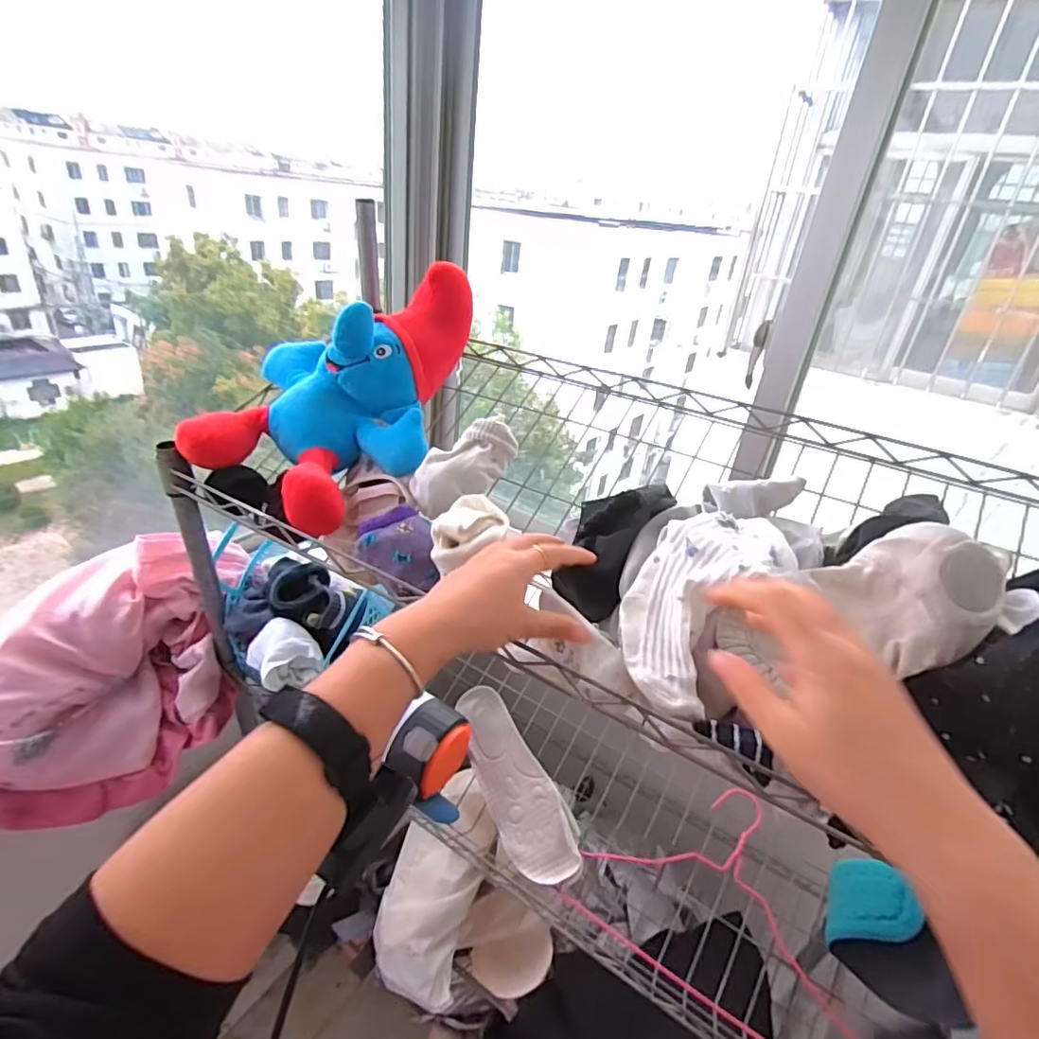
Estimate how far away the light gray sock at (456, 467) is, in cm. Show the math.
Opposite edges: (414, 500), (514, 436)
Real size ≈ 12.9 cm
Apparent size = √((514 - 414)² + (500 - 436)²) = 119 px
Focal length ≈ 560 px
Distance from the camera = focal length · real size / apparent size = 560 · 12.9 / 119 = 60.7 cm
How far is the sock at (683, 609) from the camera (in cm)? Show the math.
Opposite edges: (766, 519), (648, 702)
Real size ≈ 16.3 cm
Apparent size = √((766 - 648)² + (702 - 519)²) = 218 px
Distance from the camera = focal length · real size / apparent size = 560 · 16.3 / 218 = 41.9 cm
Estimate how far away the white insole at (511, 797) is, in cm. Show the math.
Opposite edges: (485, 686), (555, 886)
Real size ≈ 26.9 cm
Apparent size = √((555 - 485)² + (886 - 686)²) = 212 px
Distance from the camera = focal length · real size / apparent size = 560 · 26.9 / 212 = 71.1 cm
